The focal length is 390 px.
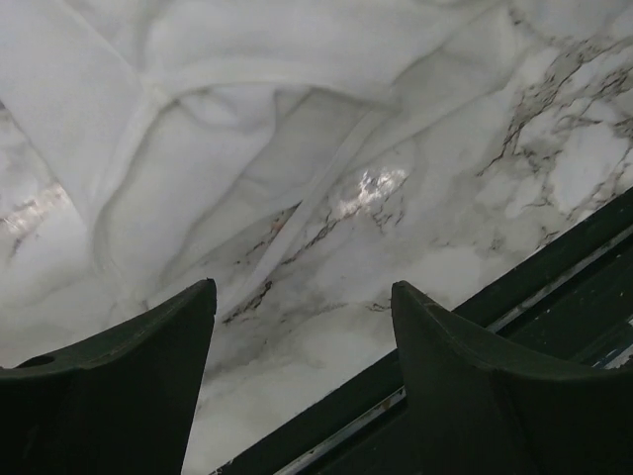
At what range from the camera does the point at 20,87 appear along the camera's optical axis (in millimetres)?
149

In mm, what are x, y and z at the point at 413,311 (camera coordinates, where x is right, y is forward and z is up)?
(29, 119, -21)

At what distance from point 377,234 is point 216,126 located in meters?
0.09

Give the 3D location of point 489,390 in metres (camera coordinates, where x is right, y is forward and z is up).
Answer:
(0.030, 0.067, -0.026)

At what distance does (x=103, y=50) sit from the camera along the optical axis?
0.502 feet

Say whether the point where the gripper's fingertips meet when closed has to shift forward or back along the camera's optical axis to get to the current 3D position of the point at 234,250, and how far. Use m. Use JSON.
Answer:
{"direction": "forward", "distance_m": 0.032}

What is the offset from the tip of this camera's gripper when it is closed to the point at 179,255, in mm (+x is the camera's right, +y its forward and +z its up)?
(-57, 26, 13)

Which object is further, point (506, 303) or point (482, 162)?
point (506, 303)

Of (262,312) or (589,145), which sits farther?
(589,145)

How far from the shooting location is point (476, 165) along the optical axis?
0.20 m

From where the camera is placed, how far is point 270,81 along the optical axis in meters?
0.17

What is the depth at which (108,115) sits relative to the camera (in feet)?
0.52

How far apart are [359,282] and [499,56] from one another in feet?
0.44

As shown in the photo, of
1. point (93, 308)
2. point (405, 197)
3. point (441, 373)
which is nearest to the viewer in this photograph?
point (441, 373)

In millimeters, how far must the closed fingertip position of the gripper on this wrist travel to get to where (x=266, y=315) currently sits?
49

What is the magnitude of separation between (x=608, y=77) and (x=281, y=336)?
0.749ft

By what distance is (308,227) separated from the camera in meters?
0.19

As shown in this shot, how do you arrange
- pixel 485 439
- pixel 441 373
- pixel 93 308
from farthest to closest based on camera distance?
pixel 93 308 → pixel 441 373 → pixel 485 439

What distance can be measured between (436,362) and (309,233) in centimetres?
10.4

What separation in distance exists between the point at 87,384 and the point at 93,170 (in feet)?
0.39

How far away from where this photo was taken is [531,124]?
0.21 meters

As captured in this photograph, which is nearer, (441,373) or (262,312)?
(441,373)

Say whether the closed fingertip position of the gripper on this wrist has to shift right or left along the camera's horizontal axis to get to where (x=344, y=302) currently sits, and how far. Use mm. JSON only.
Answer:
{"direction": "right", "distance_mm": 20}

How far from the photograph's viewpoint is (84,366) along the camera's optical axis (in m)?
0.07

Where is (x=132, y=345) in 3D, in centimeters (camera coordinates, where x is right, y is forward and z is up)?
(-4.2, 8.6, -2.3)

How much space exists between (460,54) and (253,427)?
0.21 meters

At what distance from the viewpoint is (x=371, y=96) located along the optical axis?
0.18 metres
